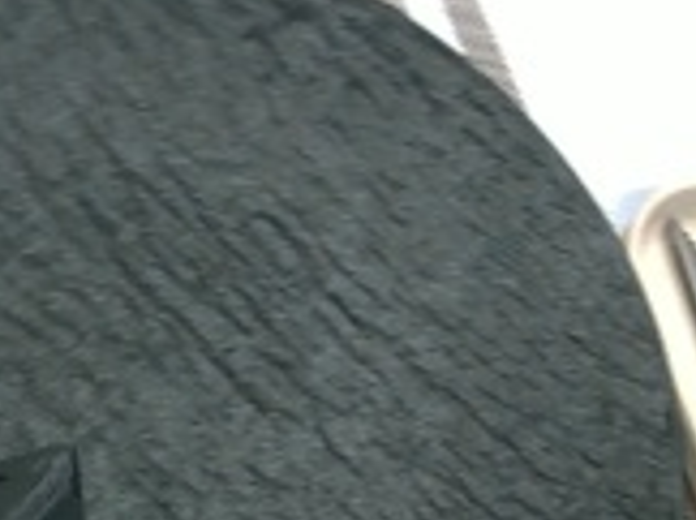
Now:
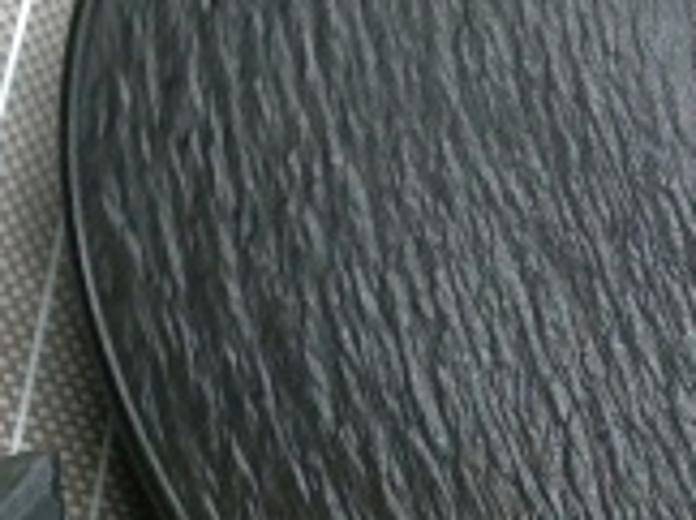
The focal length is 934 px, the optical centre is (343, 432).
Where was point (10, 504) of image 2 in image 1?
on the gripper
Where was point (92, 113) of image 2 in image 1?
out of view
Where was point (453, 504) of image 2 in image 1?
out of view
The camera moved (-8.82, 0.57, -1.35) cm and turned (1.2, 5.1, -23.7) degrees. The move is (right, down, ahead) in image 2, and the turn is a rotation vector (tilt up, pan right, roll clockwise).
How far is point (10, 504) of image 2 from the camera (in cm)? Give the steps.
In image 1: it moves with the camera, so can't triangulate
Depth by eye ≈ 8.2 cm
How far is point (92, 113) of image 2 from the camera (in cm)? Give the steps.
In image 1: out of view, so can't triangulate
Depth by eye ≈ 12.5 cm
